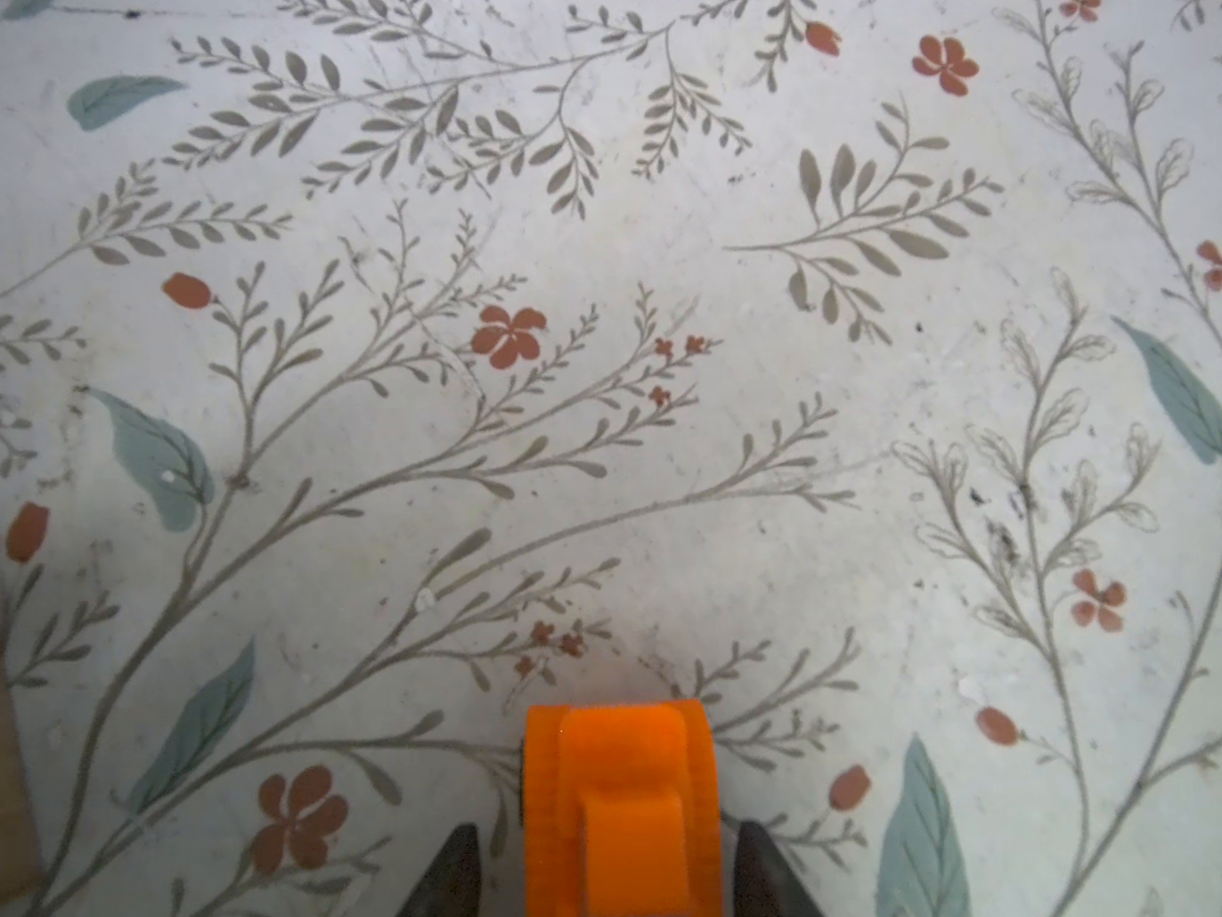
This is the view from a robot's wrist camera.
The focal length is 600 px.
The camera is 0.111 metres above the tabletop.
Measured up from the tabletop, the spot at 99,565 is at 0.000 metres.
